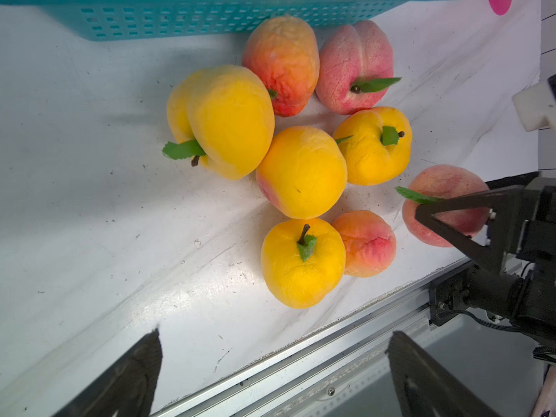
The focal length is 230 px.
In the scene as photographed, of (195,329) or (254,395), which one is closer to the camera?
(195,329)

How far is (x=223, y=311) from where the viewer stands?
9.20 inches

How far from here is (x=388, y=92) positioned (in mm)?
308

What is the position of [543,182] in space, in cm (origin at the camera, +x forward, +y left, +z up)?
(20.3, -21.9, 2.0)

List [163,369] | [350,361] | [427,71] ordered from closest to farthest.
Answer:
[163,369]
[350,361]
[427,71]

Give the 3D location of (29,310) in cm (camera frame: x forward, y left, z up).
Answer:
(16.7, 18.7, -7.2)

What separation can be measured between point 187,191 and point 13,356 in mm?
170

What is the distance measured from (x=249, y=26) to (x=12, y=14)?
0.548ft

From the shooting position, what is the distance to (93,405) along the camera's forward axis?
6.0cm

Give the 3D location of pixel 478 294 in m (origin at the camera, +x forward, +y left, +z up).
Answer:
(0.381, -0.314, -0.126)

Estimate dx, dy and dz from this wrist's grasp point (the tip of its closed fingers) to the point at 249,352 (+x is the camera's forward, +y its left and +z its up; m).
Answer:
(0.155, 0.026, -0.095)

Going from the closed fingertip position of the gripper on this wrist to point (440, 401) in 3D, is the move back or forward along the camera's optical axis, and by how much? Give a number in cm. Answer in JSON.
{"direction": "back", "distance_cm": 3.0}

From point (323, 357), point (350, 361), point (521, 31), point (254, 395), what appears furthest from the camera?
point (521, 31)

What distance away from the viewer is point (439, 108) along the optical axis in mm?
353

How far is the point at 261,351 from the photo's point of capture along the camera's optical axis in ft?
0.841

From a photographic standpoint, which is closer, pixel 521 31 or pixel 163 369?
pixel 163 369

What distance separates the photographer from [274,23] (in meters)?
0.173

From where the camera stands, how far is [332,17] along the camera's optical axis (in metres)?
0.224

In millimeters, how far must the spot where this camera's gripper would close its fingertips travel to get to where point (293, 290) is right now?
96

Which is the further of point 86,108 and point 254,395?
point 254,395

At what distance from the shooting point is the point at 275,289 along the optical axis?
200mm

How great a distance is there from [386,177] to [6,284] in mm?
324

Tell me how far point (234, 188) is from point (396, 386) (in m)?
0.183

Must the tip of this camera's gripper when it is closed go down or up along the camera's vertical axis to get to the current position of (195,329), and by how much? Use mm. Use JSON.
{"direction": "down", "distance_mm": 59}

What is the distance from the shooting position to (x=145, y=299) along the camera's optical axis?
20.1 cm

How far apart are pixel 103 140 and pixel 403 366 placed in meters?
0.229

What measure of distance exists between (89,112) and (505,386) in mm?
826
